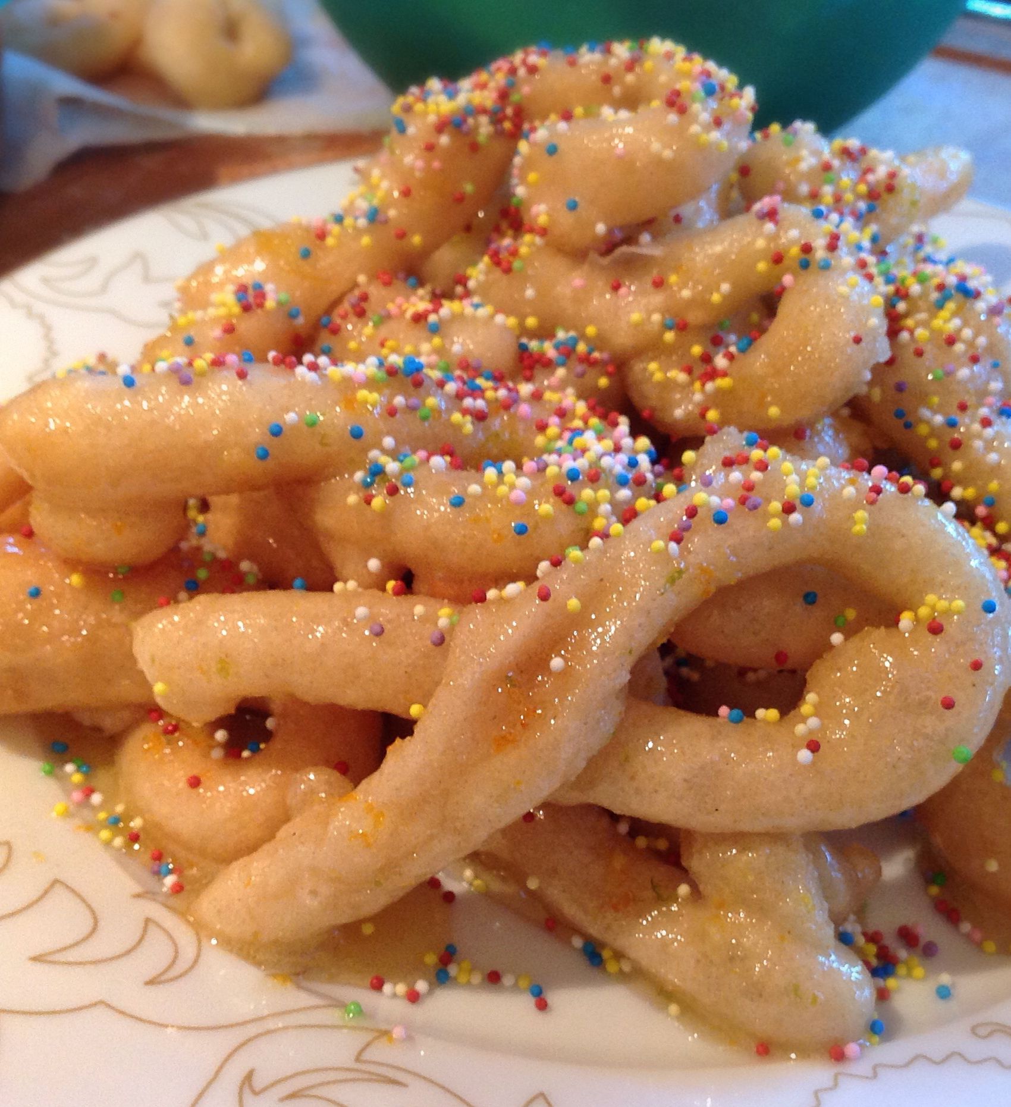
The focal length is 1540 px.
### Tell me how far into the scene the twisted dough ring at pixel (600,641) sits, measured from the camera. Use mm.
The depth of the twisted dough ring at pixel (600,641) is 157 mm.

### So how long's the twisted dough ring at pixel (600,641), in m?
The longest side of the twisted dough ring at pixel (600,641) is approximately 0.087 m.

